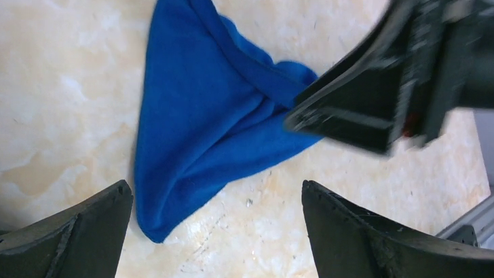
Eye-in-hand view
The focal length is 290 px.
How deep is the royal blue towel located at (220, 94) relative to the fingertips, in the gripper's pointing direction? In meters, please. Roughly 0.159 m ahead of the tips.
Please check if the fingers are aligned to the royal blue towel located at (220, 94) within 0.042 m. No
